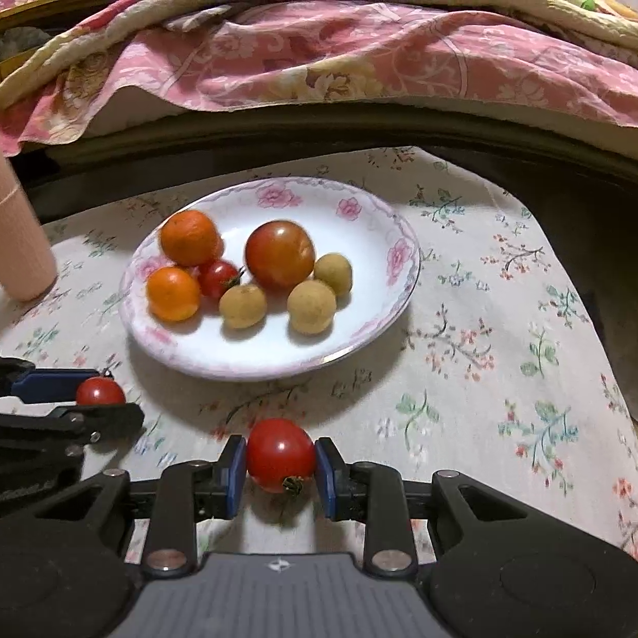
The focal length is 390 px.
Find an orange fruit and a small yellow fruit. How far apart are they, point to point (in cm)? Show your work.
Orange fruit: at (173, 294), depth ≈ 21.2 cm
Small yellow fruit: at (333, 268), depth ≈ 21.4 cm
Offset across the image ≈ 9.2 cm
Depth offset = 21.4 - 21.2 = 0.2 cm
Straight-line distance = sqrt(offset across the image^2 + depth offset^2) = sqrt(9.2^2 + 0.2^2) = 9.2 cm
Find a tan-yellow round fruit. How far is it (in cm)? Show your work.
Position in the image: (310, 305)
Edge pixels: (311, 280), (311, 334)
Apparent span = 334 - 280 = 54 px
Actual span ≈ 3.0 cm
Depth = focal length * actual span / apparent span = 390 * 3.0 / 54 = 21.7 cm
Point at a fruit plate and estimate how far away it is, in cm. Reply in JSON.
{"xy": [344, 219], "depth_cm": 26.1}
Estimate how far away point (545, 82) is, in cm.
19.5
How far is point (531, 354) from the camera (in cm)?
18.9
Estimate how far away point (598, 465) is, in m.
0.141
